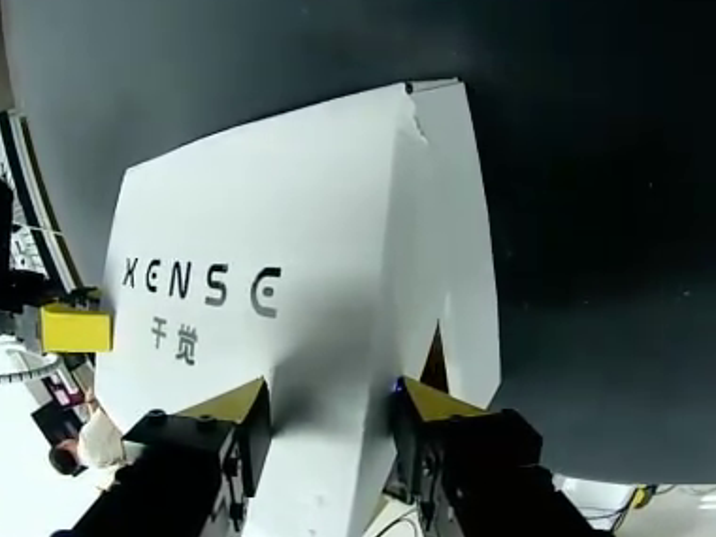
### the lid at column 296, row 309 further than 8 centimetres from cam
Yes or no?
Yes

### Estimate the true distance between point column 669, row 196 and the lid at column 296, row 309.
13.1 centimetres

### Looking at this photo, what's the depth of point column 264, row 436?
10.5 centimetres

